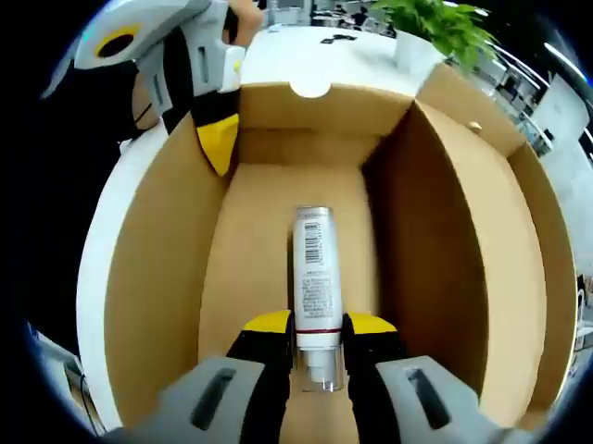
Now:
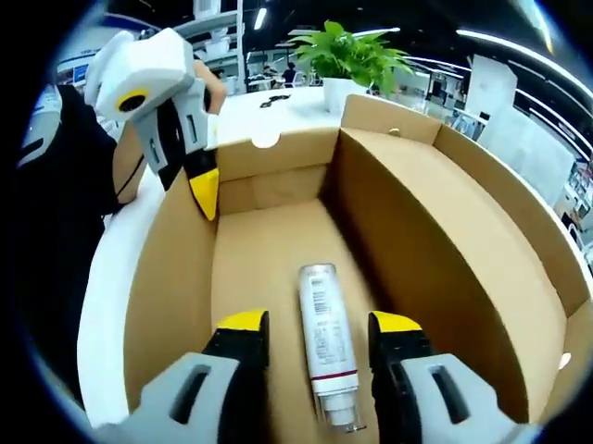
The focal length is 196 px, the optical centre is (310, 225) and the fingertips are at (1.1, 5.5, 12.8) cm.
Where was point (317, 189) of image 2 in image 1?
[361, 160]
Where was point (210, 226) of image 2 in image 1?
[222, 177]
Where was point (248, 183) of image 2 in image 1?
[279, 135]
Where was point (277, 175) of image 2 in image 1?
[317, 134]
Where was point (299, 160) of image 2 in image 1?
[349, 123]
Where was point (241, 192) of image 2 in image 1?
[268, 144]
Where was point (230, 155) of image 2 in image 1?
[258, 100]
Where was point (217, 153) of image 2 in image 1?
[239, 95]
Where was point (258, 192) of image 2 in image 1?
[290, 148]
